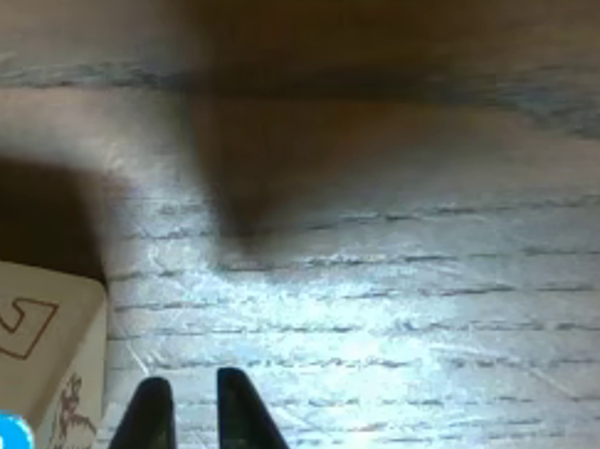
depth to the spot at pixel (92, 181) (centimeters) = 11
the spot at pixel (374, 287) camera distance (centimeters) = 11
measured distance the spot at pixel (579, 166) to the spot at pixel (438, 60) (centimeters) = 2
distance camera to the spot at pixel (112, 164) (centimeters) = 11
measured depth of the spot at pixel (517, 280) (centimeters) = 11
